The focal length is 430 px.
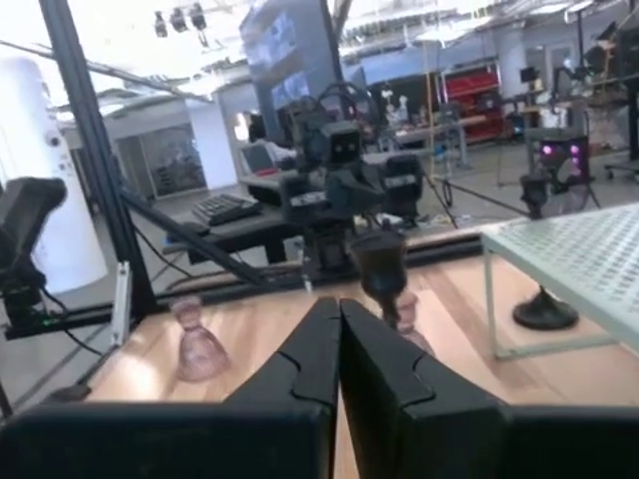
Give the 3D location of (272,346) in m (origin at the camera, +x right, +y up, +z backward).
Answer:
(-0.064, -0.143, -0.576)

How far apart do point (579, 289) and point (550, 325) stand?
0.241m

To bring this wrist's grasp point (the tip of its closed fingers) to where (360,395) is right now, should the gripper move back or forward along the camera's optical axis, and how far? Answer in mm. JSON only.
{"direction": "back", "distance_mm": 27}

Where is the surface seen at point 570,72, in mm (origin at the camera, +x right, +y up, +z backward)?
(2564, 1711, -4544)

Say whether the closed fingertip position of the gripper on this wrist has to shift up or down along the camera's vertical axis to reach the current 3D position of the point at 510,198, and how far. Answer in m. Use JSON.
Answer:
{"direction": "up", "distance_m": 0.367}

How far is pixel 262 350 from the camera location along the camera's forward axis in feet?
1.864

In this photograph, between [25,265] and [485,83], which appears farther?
[485,83]

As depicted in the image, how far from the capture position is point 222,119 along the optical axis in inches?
166.42

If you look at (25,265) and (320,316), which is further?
(25,265)

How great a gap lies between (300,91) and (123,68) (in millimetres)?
3619

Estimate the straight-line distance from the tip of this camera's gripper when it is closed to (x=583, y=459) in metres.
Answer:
0.075

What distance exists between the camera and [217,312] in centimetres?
73.3

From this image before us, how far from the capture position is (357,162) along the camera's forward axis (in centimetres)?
54.8

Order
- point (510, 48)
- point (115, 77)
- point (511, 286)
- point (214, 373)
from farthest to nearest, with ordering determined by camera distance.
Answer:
point (510, 48) → point (115, 77) → point (511, 286) → point (214, 373)

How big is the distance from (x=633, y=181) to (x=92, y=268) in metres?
4.665

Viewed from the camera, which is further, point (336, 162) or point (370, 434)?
point (336, 162)

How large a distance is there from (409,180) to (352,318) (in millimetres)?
496

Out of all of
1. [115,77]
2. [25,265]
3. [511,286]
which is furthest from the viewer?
[115,77]

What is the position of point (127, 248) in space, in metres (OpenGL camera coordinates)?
(-0.340, -0.015, -0.750)

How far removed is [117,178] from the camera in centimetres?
75.1

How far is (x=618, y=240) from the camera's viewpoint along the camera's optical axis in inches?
13.46

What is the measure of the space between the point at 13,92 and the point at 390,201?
4004 mm

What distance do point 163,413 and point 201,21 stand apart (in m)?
4.694

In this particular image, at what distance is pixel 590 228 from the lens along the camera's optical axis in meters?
0.379

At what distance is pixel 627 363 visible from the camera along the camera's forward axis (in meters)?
0.410

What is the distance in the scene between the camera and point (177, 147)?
421.6 cm

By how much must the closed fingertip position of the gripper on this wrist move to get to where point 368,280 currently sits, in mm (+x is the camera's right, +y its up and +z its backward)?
(19, -1, -111)
